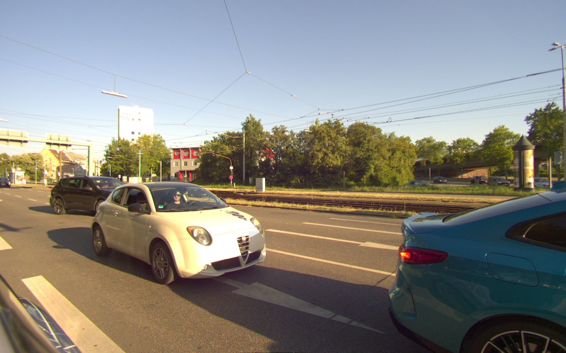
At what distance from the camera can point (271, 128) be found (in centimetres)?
5712

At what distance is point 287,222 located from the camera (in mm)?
10032

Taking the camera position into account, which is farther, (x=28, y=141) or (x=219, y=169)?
(x=219, y=169)

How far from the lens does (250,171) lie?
62.6 metres

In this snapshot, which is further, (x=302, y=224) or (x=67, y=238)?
(x=302, y=224)

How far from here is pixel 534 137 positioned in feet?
194

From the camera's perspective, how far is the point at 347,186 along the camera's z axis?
4749 cm

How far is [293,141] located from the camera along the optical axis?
5857 centimetres

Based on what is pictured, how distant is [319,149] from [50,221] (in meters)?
42.7

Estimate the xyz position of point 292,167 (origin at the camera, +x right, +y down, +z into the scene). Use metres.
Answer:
(2.55, -1.32, 52.31)

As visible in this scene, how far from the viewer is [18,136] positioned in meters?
33.1

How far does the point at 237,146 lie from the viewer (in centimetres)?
6479

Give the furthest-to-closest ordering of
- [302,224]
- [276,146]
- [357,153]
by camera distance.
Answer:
[276,146] → [357,153] → [302,224]

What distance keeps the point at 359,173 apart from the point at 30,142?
45.0m

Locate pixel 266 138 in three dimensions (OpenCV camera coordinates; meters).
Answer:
(-2.39, -6.85, 56.32)

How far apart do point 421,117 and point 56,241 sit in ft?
66.1

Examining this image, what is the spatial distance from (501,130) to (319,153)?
55277mm

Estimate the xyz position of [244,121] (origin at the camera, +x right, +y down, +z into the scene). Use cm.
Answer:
(-725, -1137, 6335)

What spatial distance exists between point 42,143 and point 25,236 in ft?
112

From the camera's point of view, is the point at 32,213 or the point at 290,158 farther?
the point at 290,158

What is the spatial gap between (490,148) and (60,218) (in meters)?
86.5

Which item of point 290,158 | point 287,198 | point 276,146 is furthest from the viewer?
point 290,158

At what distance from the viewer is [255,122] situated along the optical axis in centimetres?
6261
